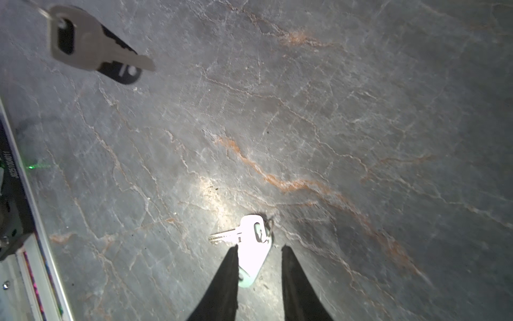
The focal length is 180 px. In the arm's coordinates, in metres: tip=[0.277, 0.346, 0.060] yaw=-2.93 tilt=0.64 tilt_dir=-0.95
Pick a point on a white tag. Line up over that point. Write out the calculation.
White tag: pixel (252, 244)
Spot straight below the gripper: (274, 230)
Offset right in the picture: about -0.019 m
Offset up in the picture: about -0.010 m
Picture right, in the arm's axes = (cos(yaw), sin(yaw)) = (cos(-2.93), sin(-2.93)) = (-0.978, -0.210)
Picture up, in the arm's axes = (-sin(yaw), cos(yaw)) = (0.210, -0.978)
Move = offset right * picture right + offset up * picture up = -0.019 * (-0.978, -0.210) + (-0.010) * (0.210, -0.978) = (0.016, 0.014) m
New position = tip + move = (0.277, 0.346) + (0.016, 0.014) = (0.293, 0.360) m
Length of the move = sqrt(0.016^2 + 0.014^2) = 0.021 m
Lined up before the move (within 0.02 m)? 0.021 >= 0.02, so no
